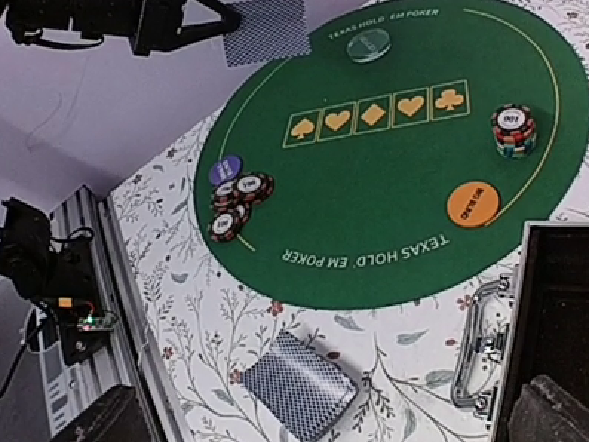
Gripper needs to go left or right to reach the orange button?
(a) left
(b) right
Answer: b
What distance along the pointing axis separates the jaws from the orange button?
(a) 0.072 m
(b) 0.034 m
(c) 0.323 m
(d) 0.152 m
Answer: c
